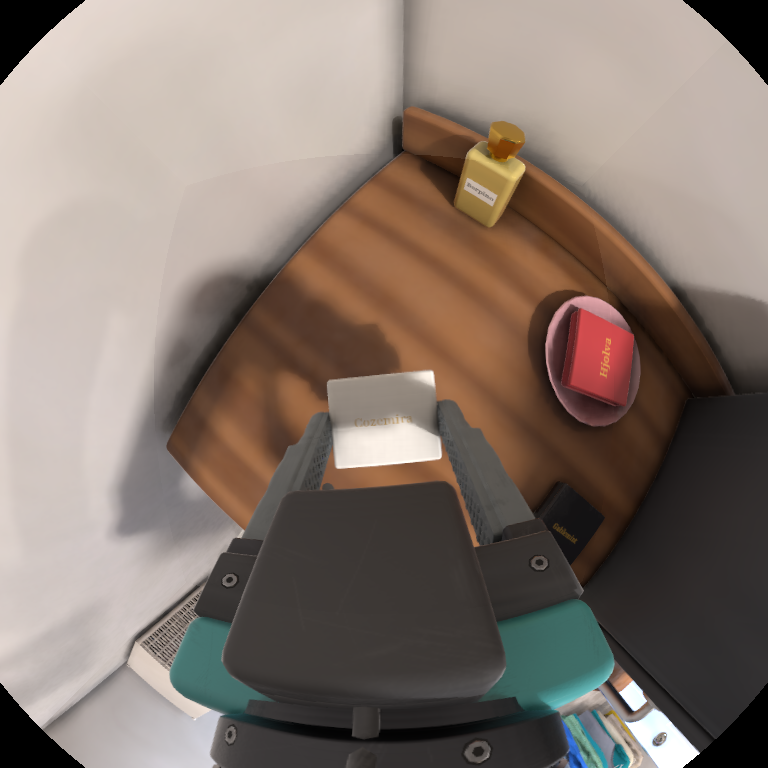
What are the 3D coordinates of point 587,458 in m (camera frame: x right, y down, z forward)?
(0.193, 0.071, 0.225)

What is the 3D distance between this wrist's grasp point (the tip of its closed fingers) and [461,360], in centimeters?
10.3

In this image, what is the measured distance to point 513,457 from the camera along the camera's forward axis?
22.9cm

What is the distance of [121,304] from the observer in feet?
0.45

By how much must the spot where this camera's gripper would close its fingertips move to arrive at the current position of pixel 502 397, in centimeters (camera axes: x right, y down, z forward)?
(10.0, -0.9, 6.6)

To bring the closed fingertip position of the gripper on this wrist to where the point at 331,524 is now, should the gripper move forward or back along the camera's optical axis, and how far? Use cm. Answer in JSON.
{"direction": "back", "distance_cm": 12.7}

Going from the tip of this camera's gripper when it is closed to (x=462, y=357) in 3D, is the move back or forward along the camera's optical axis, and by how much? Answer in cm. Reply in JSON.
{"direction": "forward", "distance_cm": 7.0}

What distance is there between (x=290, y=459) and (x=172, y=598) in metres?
1.12

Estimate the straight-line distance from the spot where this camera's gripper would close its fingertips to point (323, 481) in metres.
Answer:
0.10

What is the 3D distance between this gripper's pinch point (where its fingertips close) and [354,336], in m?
0.10

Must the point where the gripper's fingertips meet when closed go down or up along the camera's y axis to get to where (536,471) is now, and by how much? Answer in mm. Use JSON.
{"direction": "down", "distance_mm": 57}

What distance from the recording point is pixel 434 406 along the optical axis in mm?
158

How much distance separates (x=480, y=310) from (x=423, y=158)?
0.19 metres

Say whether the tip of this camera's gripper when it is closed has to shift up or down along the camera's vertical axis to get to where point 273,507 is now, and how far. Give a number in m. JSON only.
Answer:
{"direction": "down", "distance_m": 0.021}

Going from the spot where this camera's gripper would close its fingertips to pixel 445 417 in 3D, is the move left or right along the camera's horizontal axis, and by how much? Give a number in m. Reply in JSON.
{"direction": "right", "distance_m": 0.030}

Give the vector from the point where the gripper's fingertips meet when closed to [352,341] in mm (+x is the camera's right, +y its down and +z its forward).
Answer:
(-27, -56, 74)

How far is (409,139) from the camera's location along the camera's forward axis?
0.23 m

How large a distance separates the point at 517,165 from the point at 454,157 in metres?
0.09

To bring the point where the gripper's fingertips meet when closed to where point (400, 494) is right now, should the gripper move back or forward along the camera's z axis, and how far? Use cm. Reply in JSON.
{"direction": "back", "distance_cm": 12.2}

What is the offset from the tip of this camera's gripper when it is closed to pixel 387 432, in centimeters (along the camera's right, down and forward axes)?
(0.2, 0.6, -1.0)
